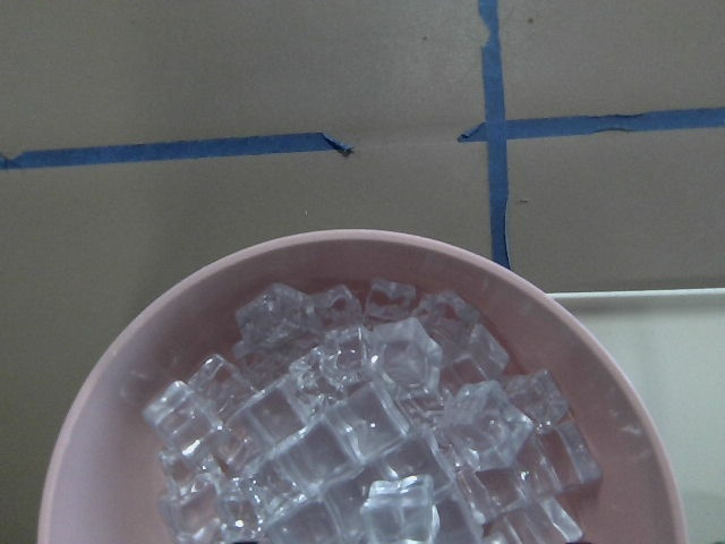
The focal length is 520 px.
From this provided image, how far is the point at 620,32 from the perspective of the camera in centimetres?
27.0

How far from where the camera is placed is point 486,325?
210 mm

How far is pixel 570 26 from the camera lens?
272 millimetres

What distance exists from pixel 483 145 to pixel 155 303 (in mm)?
179

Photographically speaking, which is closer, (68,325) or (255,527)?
(255,527)

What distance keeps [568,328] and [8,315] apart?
0.284m

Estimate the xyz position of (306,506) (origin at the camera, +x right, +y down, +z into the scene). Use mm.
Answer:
(-22, 89, 198)

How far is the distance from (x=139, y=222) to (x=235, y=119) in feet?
0.249

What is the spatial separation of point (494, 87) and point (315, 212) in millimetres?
114

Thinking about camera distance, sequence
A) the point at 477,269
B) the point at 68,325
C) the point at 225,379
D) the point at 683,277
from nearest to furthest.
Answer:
the point at 477,269 → the point at 225,379 → the point at 683,277 → the point at 68,325

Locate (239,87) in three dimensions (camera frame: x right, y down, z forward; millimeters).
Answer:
(-67, -99, 284)

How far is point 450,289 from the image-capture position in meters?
0.204

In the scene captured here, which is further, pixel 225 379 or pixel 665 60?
pixel 665 60

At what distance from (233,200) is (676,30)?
24.6 centimetres

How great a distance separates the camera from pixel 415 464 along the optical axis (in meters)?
0.196

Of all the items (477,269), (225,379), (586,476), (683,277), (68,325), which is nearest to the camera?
(477,269)

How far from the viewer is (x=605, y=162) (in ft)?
0.871

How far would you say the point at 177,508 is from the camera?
0.212m

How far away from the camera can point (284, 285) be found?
209 mm

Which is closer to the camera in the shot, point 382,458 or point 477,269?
point 477,269

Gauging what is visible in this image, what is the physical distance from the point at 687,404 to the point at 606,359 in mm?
128

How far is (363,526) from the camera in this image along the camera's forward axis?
18.7 centimetres

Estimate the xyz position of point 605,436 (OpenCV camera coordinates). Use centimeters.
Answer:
(8.5, 5.9, 18.5)
